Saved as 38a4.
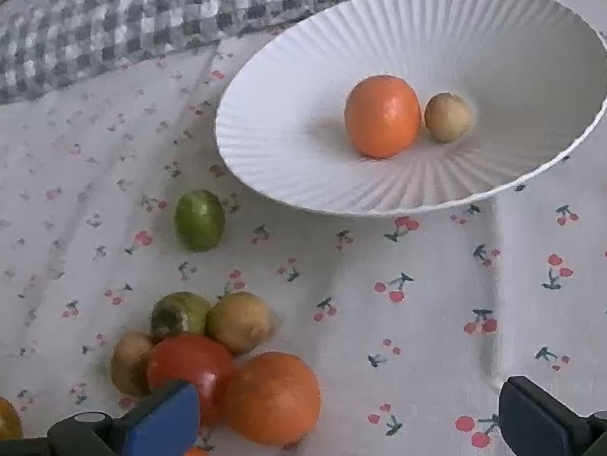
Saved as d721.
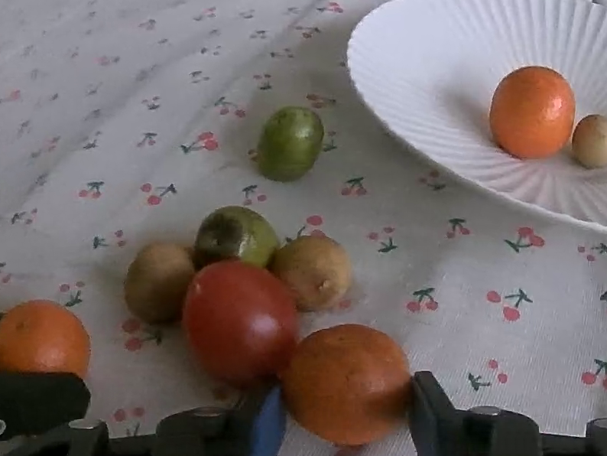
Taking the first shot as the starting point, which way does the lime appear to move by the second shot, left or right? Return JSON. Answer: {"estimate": "right"}
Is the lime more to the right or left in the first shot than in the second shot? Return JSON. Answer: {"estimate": "left"}
